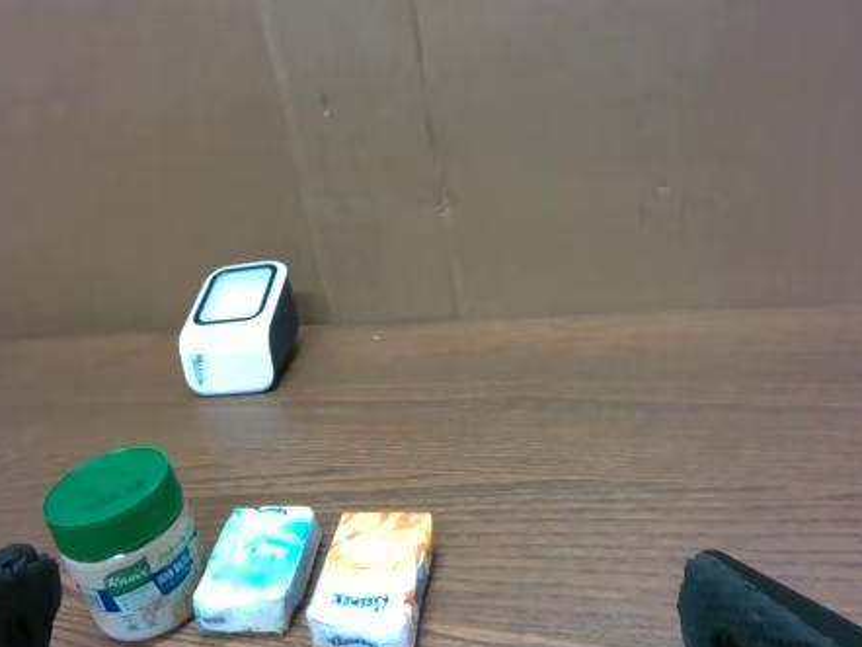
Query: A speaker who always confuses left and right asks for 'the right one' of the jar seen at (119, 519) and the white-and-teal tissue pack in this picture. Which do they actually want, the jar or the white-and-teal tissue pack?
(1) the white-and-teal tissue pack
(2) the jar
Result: (2)
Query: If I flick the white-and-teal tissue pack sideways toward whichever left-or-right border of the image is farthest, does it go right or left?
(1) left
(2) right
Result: (2)
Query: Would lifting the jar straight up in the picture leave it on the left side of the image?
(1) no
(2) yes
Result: (2)
